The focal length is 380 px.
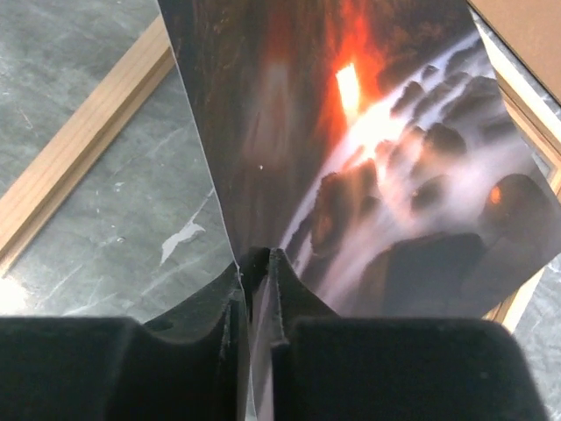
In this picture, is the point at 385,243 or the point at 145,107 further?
the point at 385,243

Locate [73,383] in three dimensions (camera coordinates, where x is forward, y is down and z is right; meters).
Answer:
(0.030, 0.014, -0.017)

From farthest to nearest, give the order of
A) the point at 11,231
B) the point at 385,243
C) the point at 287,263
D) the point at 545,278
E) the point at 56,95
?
the point at 545,278 → the point at 385,243 → the point at 56,95 → the point at 11,231 → the point at 287,263

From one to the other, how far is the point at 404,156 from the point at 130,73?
0.183 m

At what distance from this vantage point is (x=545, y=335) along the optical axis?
0.344 meters

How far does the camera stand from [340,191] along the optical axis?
0.798 ft

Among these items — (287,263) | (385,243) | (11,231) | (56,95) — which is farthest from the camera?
(385,243)

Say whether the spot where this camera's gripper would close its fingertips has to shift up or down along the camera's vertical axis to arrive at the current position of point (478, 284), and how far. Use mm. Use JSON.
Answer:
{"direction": "down", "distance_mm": 39}

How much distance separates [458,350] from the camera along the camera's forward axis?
0.032 m

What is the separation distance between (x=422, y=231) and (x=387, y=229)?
31mm

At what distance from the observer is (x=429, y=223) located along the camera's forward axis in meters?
0.276

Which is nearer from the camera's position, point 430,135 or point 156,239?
point 156,239

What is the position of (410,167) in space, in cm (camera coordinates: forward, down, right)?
(26.9, -3.1, 9.2)

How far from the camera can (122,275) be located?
0.219 m

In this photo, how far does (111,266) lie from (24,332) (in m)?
0.200

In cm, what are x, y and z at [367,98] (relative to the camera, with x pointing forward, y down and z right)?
(24.8, -7.3, 5.7)

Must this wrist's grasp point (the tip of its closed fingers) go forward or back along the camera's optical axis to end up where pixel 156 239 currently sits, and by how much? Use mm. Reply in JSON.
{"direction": "forward", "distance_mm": 76}

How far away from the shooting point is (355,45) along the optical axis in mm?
238

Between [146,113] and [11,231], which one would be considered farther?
[146,113]

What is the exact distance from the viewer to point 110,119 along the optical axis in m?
0.200

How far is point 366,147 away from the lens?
25.2 centimetres

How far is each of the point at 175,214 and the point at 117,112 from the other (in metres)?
0.066

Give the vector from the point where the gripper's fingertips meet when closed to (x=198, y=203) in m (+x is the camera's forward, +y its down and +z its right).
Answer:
(0.085, -0.022, -0.043)

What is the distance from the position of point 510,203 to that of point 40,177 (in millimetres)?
325

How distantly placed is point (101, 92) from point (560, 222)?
0.360 meters

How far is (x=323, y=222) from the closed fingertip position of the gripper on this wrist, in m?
0.094

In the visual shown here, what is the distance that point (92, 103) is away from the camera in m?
0.195
